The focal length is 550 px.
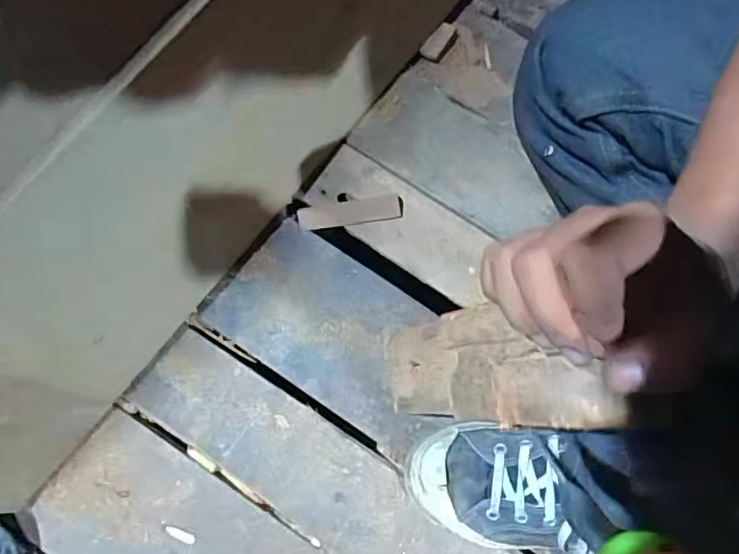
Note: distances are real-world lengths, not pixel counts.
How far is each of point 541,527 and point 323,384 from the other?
0.219 meters

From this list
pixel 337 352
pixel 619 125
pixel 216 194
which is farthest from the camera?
pixel 337 352

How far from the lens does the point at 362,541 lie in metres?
0.472

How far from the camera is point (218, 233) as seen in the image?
488 mm

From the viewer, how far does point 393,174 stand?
538 mm

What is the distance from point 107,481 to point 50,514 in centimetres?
5.1

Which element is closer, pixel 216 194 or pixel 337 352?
pixel 216 194

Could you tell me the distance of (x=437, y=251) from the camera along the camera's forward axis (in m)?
0.529

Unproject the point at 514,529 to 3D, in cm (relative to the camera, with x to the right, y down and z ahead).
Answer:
(11.5, 20.0, 42.9)

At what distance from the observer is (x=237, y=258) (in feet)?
1.704

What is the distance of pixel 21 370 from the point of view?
40.5 cm

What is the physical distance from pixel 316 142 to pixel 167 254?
0.167 m

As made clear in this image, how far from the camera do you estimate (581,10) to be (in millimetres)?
407

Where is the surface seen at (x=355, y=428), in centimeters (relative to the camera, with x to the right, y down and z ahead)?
(-1.2, 13.6, 49.7)

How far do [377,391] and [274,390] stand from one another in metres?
0.094

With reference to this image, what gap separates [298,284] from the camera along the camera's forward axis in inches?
20.90

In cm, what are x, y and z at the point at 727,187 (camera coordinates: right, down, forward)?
(18.5, -4.6, 27.7)

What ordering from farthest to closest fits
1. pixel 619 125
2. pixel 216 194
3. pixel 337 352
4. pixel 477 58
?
pixel 477 58, pixel 337 352, pixel 216 194, pixel 619 125

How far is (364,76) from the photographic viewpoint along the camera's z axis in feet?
1.648

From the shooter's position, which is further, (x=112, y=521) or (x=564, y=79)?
(x=112, y=521)

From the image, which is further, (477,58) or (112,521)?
(477,58)

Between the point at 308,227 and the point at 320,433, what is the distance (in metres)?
0.194

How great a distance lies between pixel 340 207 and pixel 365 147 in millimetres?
63
